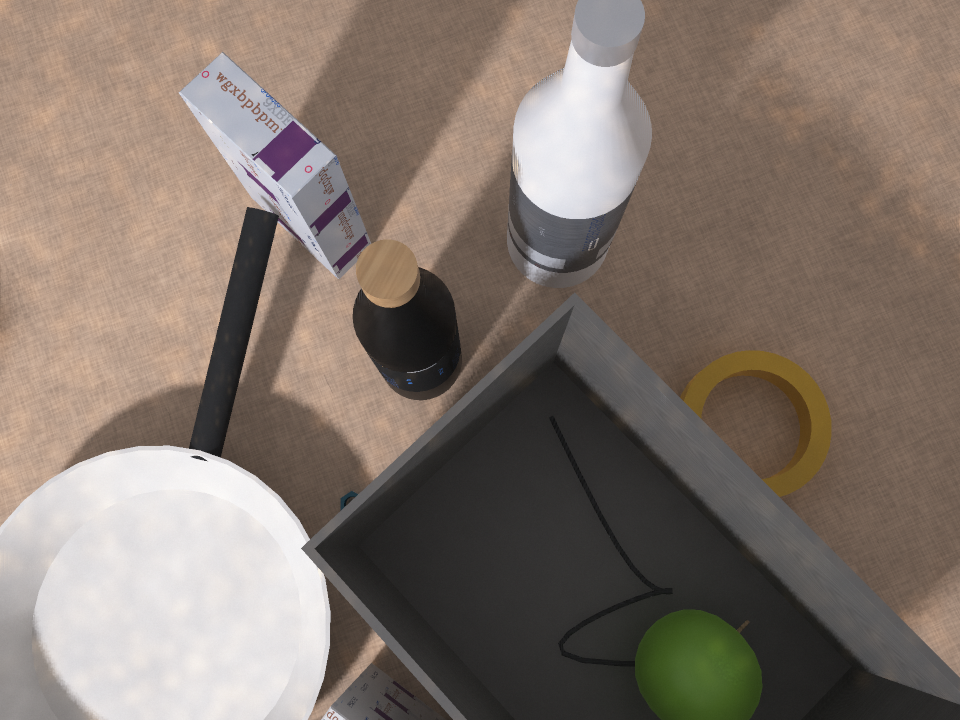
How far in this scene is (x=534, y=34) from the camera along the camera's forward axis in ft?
2.367

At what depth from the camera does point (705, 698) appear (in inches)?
21.56

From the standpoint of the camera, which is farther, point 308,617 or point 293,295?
point 293,295

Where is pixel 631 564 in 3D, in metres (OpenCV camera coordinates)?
(0.105, 0.141, 0.638)

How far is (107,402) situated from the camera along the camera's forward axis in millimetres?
669

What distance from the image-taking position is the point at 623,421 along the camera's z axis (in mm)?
628

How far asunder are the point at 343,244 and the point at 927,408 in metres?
0.432

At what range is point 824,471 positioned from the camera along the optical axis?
0.656 metres

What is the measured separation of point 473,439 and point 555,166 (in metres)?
0.238

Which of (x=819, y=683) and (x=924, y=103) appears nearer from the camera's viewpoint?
(x=819, y=683)

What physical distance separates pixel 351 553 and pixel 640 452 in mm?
215

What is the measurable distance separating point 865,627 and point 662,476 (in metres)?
0.173

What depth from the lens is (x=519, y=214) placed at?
0.580 m

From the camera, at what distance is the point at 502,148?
704mm

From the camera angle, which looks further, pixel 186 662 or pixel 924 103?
pixel 924 103

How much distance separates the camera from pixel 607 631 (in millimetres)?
633

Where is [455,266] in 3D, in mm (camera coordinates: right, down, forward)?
(-18, -69, 687)
